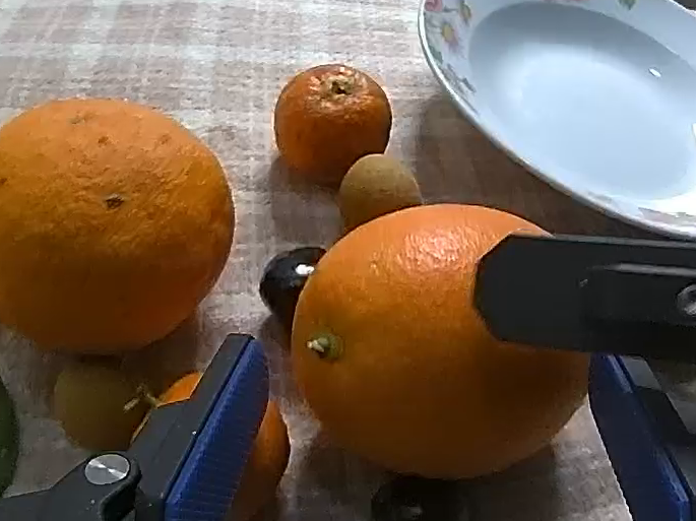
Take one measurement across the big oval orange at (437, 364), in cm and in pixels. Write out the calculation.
Real size ≈ 5.7 cm
Edge pixels: (384, 215), (478, 476)
Size in the image = sqrt((478 - 384)^2 + (476 - 215)^2) = 277 px
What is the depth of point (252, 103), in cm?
22.9
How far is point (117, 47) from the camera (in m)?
0.23
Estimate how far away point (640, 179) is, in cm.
24.6
